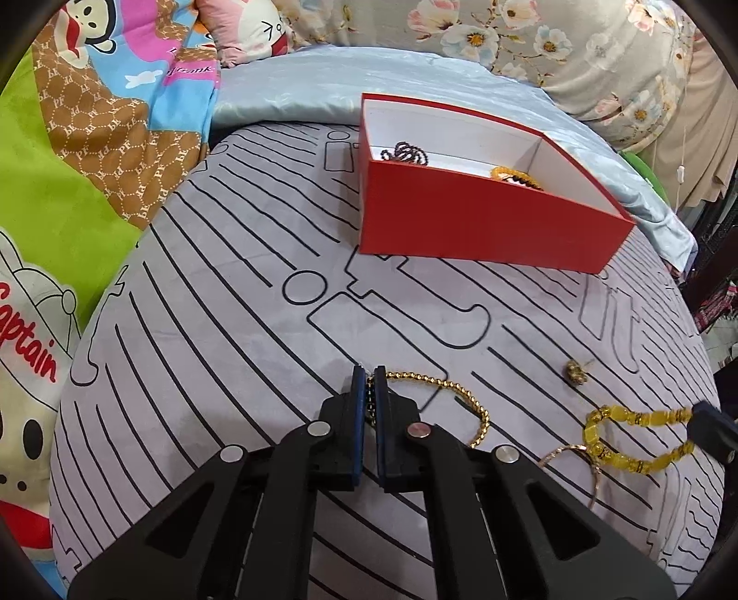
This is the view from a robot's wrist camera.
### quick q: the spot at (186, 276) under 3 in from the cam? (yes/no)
no

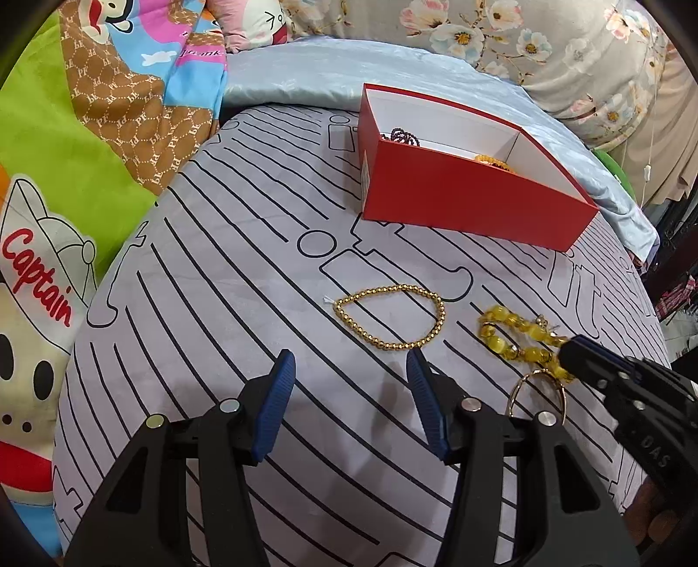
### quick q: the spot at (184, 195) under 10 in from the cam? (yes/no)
yes

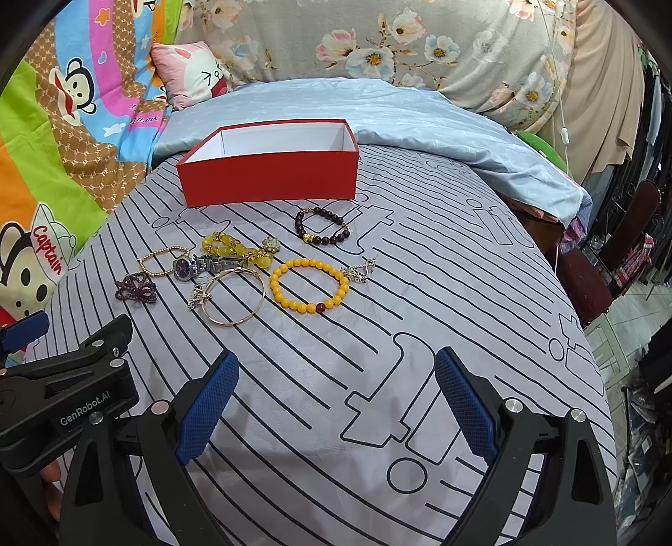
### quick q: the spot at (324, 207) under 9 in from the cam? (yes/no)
no

